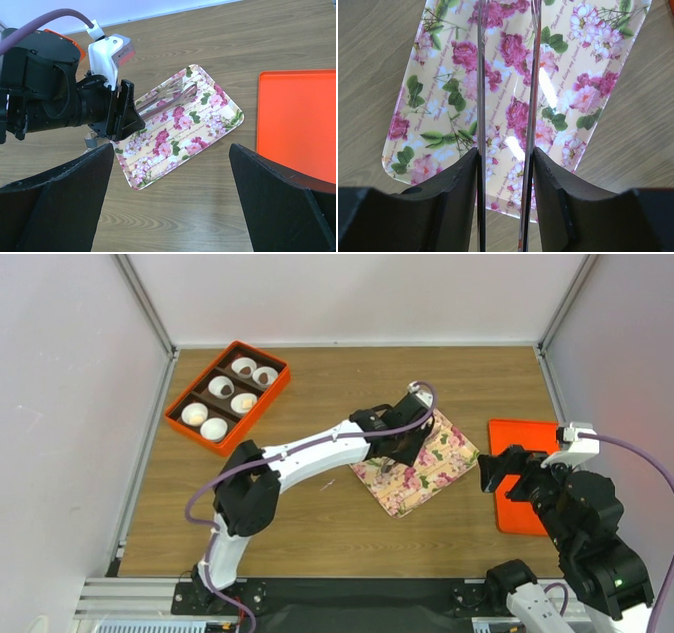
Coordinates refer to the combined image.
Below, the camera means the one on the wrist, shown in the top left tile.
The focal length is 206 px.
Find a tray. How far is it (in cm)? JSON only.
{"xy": [179, 131], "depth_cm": 48.4}
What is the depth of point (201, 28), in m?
0.607
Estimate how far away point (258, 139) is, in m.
0.425
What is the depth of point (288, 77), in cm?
46.3
